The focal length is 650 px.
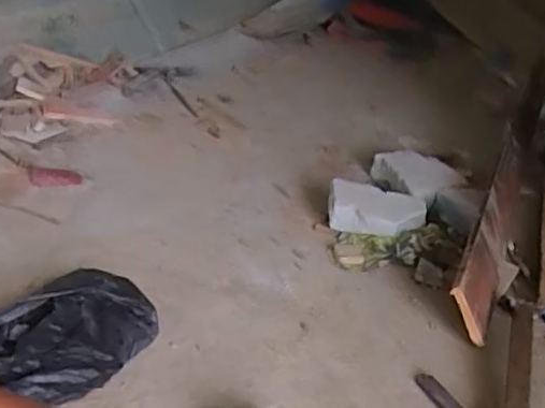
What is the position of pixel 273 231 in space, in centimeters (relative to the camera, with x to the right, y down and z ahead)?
(0.2, 5.8, 139.6)

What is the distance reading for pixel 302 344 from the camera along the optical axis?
1.10 metres

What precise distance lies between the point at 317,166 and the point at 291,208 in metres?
0.26

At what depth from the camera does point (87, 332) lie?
3.324 ft

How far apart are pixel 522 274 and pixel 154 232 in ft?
2.58

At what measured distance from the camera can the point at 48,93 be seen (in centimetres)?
185.9

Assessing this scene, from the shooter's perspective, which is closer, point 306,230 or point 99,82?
point 306,230

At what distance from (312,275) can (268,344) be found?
20.3 cm

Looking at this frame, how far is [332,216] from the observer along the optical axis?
4.457ft

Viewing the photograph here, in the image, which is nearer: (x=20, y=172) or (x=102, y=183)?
(x=20, y=172)

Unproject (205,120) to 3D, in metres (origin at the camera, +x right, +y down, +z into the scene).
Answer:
(-0.181, -0.226, 1.783)

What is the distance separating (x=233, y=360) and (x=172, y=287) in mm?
248

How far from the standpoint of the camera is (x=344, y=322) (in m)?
1.16

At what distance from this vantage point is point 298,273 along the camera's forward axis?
1.25 m

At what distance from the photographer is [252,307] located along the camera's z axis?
1152 mm

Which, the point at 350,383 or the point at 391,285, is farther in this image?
the point at 391,285

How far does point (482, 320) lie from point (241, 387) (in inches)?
16.69

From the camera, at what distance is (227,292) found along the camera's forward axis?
119.8 centimetres

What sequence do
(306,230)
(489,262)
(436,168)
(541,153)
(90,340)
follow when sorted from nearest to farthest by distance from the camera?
(90,340), (489,262), (306,230), (436,168), (541,153)

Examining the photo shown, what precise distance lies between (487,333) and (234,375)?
43.5 cm

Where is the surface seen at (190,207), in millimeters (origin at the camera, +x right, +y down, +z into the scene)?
(-189, 9, 1519)

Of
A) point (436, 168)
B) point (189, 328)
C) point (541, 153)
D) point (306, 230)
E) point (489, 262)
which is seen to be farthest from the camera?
point (541, 153)

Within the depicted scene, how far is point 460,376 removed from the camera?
3.487ft
